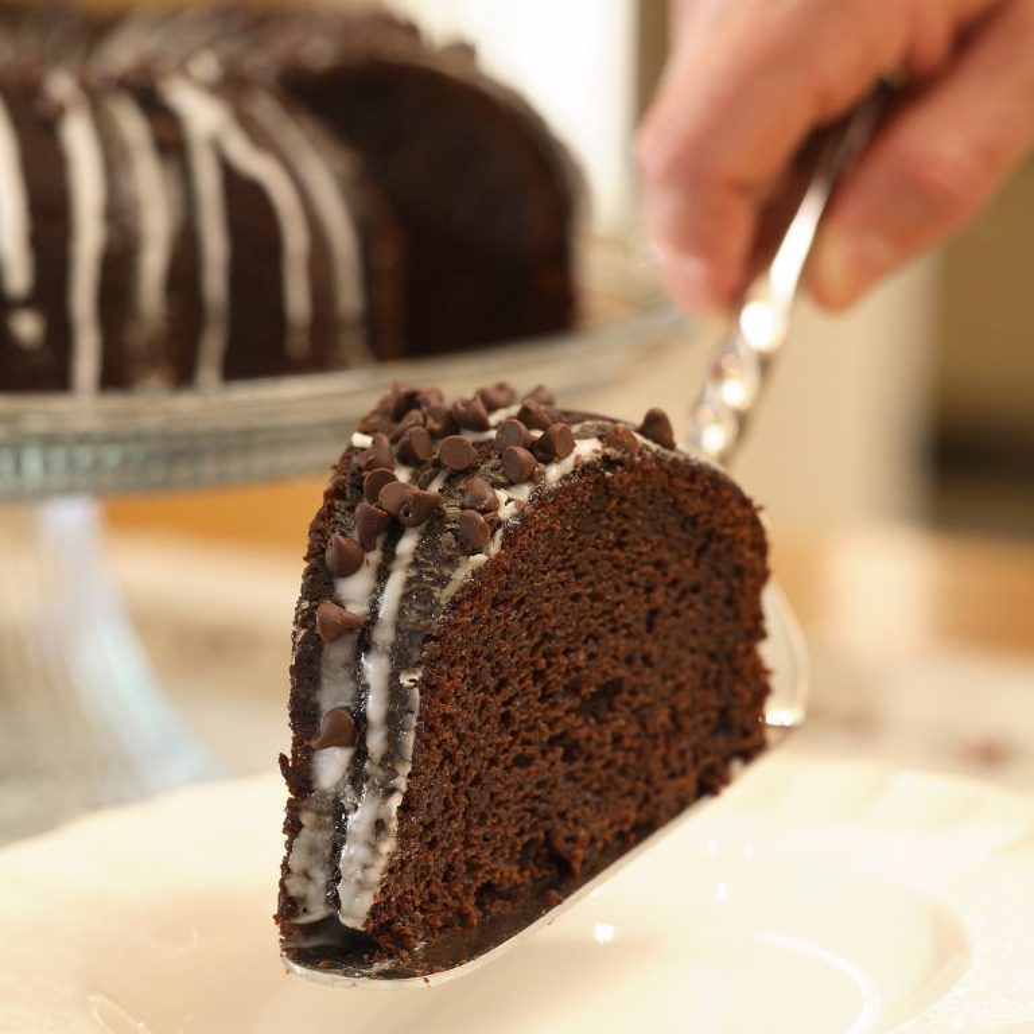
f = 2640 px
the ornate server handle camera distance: 0.47 m
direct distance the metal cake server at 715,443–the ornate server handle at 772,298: 0.05 m
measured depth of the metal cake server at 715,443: 0.44 m
